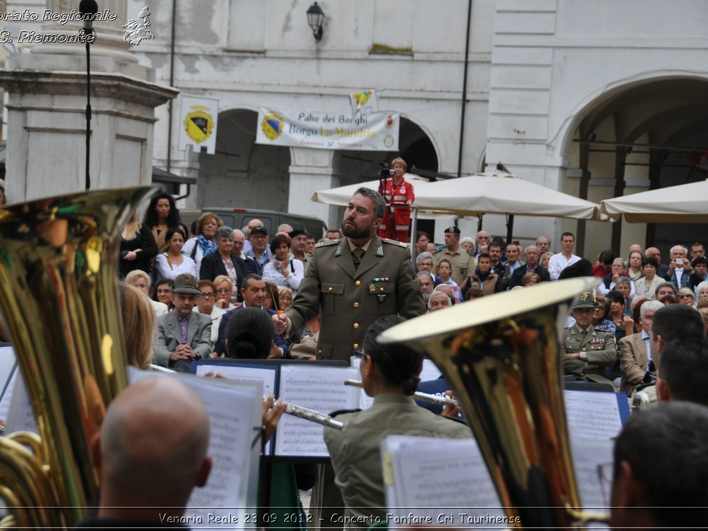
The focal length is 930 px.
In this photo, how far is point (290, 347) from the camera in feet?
23.0

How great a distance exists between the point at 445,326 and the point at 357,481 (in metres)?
1.24

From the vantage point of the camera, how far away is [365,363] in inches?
128

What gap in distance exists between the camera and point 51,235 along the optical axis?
7.62 feet

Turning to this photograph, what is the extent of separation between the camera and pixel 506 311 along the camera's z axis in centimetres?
200

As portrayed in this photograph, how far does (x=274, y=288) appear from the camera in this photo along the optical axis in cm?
833

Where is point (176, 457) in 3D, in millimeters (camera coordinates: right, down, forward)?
(-340, 367, 1769)

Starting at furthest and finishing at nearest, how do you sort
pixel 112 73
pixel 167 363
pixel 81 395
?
1. pixel 112 73
2. pixel 167 363
3. pixel 81 395

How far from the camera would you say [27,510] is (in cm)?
221

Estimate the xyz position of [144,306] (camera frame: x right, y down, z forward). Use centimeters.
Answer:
(-80, 16, 352)

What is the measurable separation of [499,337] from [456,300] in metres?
8.23

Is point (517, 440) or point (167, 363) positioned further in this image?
point (167, 363)

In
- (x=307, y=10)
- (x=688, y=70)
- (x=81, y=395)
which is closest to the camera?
(x=81, y=395)

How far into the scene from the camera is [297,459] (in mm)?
4059

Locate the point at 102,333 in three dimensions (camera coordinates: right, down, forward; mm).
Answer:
(-634, 172, 2325)

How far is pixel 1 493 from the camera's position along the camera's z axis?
2.20 metres

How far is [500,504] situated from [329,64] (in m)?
21.0

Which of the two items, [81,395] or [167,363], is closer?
[81,395]

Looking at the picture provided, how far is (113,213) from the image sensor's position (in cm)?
238

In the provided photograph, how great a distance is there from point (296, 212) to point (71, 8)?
47.7ft

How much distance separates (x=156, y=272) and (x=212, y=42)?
15768 millimetres

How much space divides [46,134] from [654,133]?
18088 mm

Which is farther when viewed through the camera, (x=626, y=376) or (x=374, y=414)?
(x=626, y=376)
